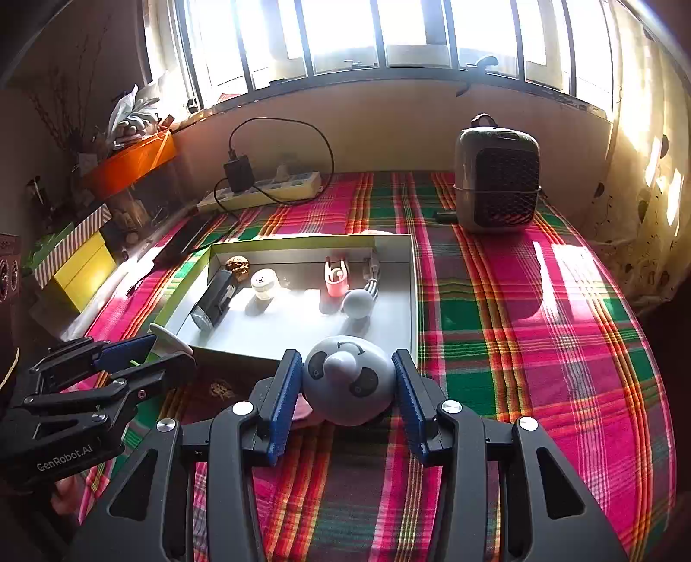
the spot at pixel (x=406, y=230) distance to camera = 13.0in.
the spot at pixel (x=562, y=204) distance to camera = 17.3in.
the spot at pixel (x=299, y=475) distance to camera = 5.6in.
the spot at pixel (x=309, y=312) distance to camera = 9.7in.
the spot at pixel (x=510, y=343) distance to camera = 7.3in.
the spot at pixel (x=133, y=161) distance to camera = 14.7in.
